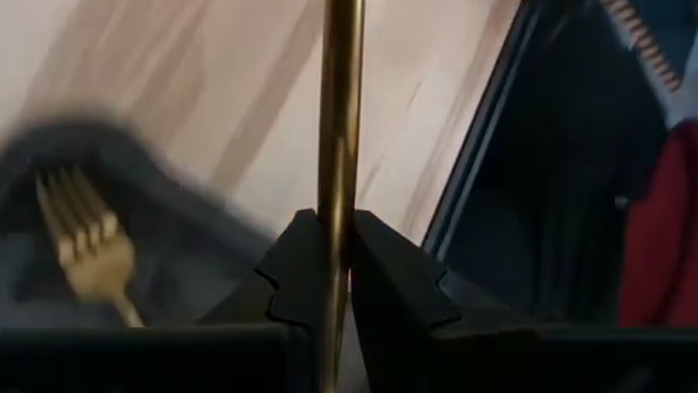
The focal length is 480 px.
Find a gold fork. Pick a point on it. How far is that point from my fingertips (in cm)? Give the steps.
Where the fingertips would meet: pixel (336, 233), depth ~ 11.0 cm
Gold fork: pixel (88, 233), depth ~ 17.1 cm
Ahead = object depth - fingertip depth = 17.1 - 11.0 = 6.1 cm
Right of the fingertips ~ -8.4 cm
Down from the fingertips ~ 1.1 cm
Straight-line distance = sqrt(ahead**2 + right**2 + down**2) = sqrt(6.1**2 + (-8.4)**2 + 1.1**2) = 10.4 cm
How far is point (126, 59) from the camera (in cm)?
21.0
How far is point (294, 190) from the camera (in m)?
0.256
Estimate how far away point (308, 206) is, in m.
0.260
